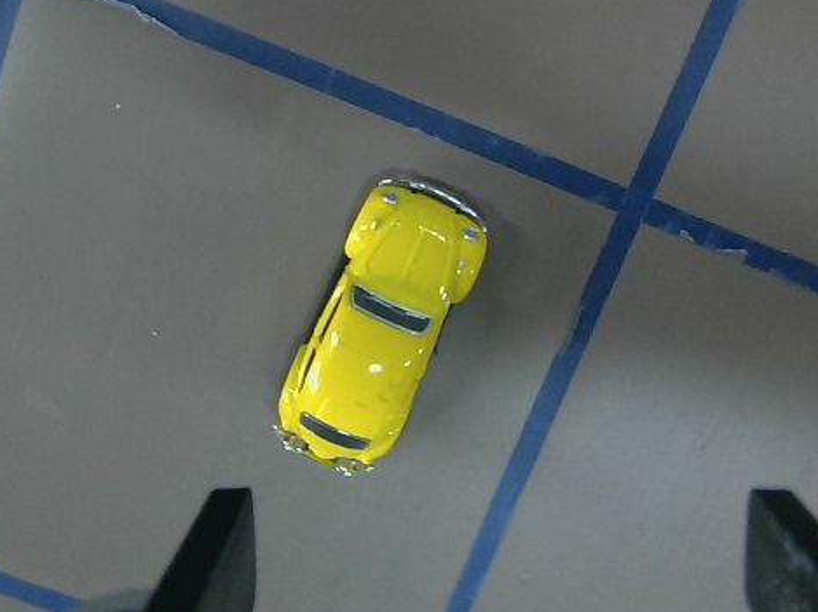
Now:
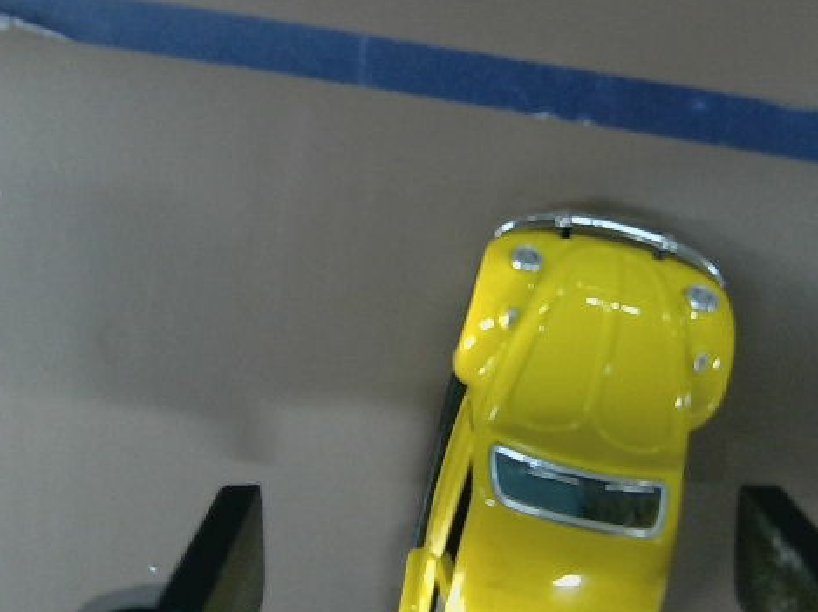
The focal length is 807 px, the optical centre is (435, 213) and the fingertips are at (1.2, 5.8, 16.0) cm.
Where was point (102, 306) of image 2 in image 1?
[161, 180]
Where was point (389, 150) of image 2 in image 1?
[334, 130]
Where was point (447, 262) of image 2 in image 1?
[351, 192]
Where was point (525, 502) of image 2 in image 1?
[366, 309]
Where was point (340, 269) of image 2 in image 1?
[295, 185]
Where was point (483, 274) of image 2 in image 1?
[368, 202]
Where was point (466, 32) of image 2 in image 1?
[385, 78]
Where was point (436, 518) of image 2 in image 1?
[320, 321]
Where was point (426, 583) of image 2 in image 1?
[307, 355]
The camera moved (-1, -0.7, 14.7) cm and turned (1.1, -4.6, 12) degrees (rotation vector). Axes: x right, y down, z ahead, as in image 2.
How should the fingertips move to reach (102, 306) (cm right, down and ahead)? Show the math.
In image 1: (161, 180)
Lens distortion: small
Without the rotation = (161, 180) rotated by (-1.1, 4.6, -12) degrees = (232, 246)
Parallax in x = 232 − 102 = 130 px
Pixels from centre = 232 − 435 = -203 px
Depth = (focal length × move right − pixels from centre × move ahead) / parallax = (807 × (-1) − (-203) × 14.7) / 130 = (-807 − (-2984.1)) / 130 = 2177.1 / 130 = 16.7 cm
Right of the camera = (x − centre x) × depth / focal length = (102 − 435) × 16.7 / 807 = -6.9 cm
Down from the camera = (y − centre y) × depth / focal length = (306 − 213) × 16.7 / 807 = 1.9 cm
From the fingertips = (right, down, depth) − fingertips = (-6.9, 1.9, 16.7) − (1.2, 5.8, 16.0) = (-8.1, -3.9, 0.7) cm
Would the fingertips close on that exact spot? no
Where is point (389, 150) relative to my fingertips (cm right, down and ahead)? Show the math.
In image 1: (334, 130)
Lens distortion: small
Without the rotation = (334, 130) rotated by (-1.1, 4.6, -12) degrees = (386, 162)
Parallax in y = 162 − 150 = 12 px
Pixels from centre = 162 − 213 = -51 px
Depth = (focal length × move down − pixels from centre × move ahead) / parallax = (807 × (-0.7) − (-51) × 14.7) / 12 = (-564.9 − (-749.7)) / 12 = 184.8 / 12 = 15.4 cm
Right of the camera = (x − centre x) × depth / focal length = (389 − 435) × 15.4 / 807 = -0.9 cm
Down from the camera = (y − centre y) × depth / focal length = (150 − 213) × 15.4 / 807 = -1.2 cm
From the fingertips = (right, down, depth) − fingertips = (-0.9, -1.2, 15.4) − (1.2, 5.8, 16.0) = (-2.1, -7.0, -0.6) cm
Would the fingertips close on that exact spot? no
